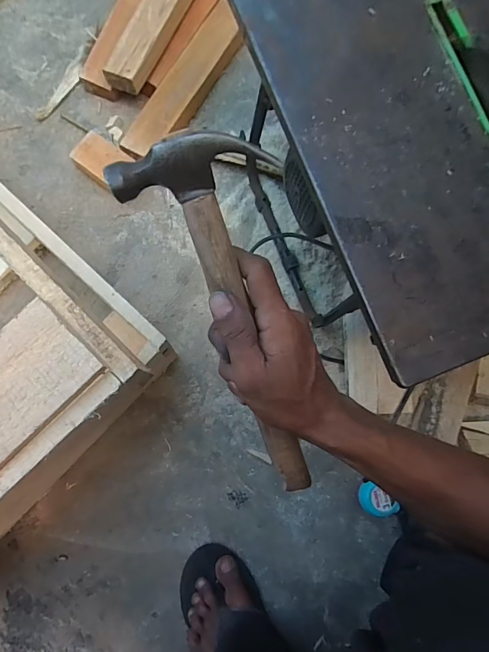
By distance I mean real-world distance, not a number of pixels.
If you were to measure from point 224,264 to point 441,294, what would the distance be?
0.262 metres

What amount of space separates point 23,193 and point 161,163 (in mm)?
524

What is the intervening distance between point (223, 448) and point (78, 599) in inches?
12.00

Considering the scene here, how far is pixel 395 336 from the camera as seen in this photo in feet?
1.318

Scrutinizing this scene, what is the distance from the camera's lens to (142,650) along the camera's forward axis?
0.509m

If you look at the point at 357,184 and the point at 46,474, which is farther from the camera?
the point at 46,474

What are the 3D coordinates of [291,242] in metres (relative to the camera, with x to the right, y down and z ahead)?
(0.073, -0.130, 0.646)

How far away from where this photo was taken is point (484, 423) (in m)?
0.596

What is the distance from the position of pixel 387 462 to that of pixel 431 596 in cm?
8.5

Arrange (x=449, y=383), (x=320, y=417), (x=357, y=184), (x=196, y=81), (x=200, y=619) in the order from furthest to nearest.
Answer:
(x=196, y=81) → (x=449, y=383) → (x=200, y=619) → (x=357, y=184) → (x=320, y=417)

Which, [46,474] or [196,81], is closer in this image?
[46,474]

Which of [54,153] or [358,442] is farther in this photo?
[54,153]

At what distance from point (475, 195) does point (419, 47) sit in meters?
0.175

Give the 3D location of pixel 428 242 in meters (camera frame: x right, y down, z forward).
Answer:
(0.189, -0.083, 0.422)

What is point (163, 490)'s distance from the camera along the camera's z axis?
0.559m

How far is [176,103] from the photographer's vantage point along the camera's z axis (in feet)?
2.157

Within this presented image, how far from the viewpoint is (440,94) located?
0.458 metres

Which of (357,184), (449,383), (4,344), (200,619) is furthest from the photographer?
(449,383)

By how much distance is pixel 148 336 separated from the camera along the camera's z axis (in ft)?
1.500

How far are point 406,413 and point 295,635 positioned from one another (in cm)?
36.9

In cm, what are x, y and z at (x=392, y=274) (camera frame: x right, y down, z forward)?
(15.0, -5.0, 41.1)

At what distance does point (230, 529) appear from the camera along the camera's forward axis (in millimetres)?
559

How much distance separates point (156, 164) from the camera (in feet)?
0.754
